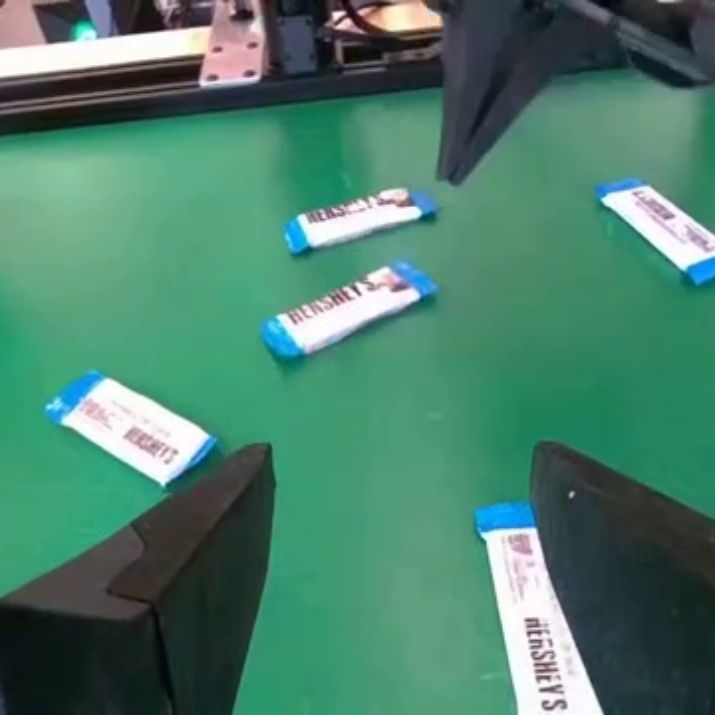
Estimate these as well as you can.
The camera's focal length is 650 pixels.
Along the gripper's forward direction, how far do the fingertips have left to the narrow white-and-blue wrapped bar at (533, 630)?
Roughly 8.7 cm.
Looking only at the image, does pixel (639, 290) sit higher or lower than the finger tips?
Pixel (639, 290) is higher in the image.
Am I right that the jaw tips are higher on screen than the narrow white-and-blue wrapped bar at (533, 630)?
Yes.
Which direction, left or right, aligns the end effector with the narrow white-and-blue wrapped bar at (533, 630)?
From what I can see, right.
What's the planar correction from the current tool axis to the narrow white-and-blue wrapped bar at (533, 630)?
Shift 5.5 cm right and 11.3 cm down.
